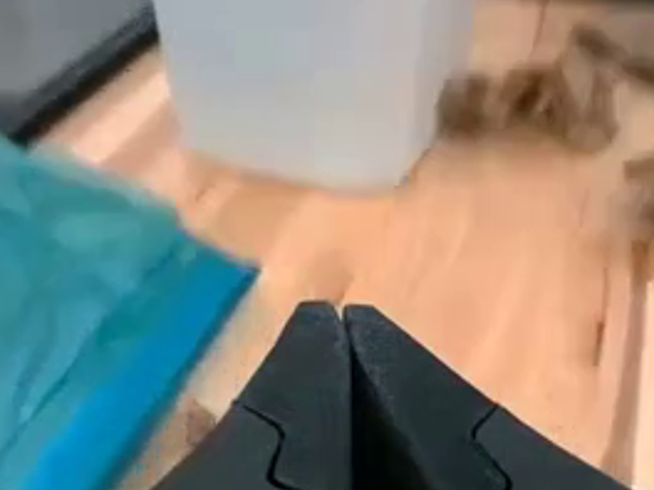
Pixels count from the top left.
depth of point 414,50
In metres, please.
0.382 metres.

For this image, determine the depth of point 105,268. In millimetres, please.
348 millimetres.

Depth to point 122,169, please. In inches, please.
18.3 inches.

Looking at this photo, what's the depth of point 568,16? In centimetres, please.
65.1 centimetres.

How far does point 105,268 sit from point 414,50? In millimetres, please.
176 millimetres.

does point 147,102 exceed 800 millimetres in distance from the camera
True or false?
False.

